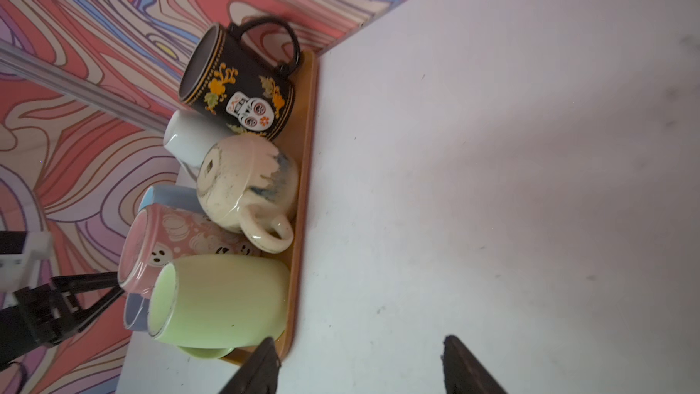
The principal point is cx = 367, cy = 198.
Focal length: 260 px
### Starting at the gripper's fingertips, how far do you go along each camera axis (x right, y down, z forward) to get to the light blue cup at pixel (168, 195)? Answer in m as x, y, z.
(-0.226, -0.059, 0.222)

